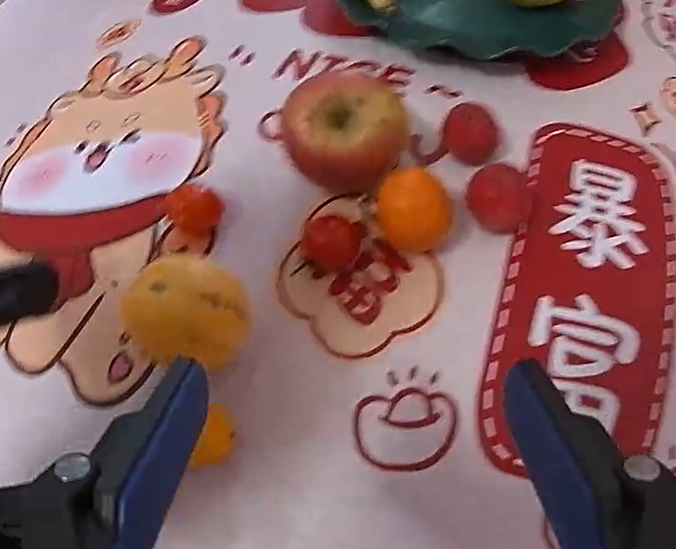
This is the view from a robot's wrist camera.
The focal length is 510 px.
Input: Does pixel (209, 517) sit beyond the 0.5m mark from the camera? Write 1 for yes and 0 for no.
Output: 0
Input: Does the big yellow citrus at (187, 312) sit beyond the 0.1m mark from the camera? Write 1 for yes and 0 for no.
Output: 1
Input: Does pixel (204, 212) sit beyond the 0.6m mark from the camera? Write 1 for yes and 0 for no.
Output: 0
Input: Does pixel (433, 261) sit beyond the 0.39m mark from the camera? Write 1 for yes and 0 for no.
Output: 0
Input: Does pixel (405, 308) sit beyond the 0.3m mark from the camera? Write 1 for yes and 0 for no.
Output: 0
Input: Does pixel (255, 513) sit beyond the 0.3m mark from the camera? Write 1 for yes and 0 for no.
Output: 0
